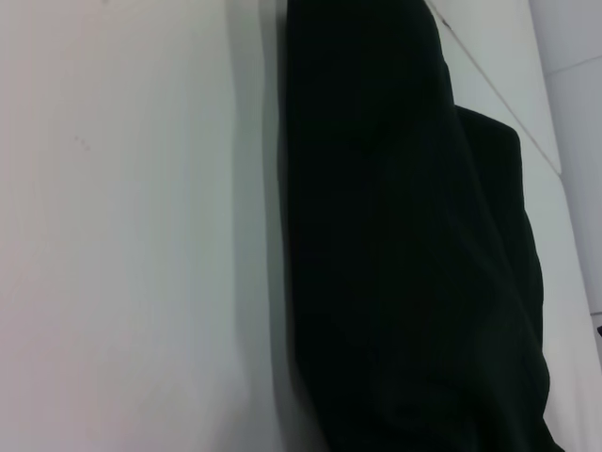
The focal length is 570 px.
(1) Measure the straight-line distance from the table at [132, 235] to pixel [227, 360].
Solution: It's about 0.049 metres.
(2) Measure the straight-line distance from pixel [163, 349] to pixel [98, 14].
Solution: It's about 0.094 metres.
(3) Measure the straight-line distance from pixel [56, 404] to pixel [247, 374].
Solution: It's about 0.067 metres.
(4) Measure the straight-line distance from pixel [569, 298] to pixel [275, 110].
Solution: It's about 0.557 metres.
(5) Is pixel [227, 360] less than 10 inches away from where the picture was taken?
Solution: yes
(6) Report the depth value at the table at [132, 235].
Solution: It's about 0.153 metres away.
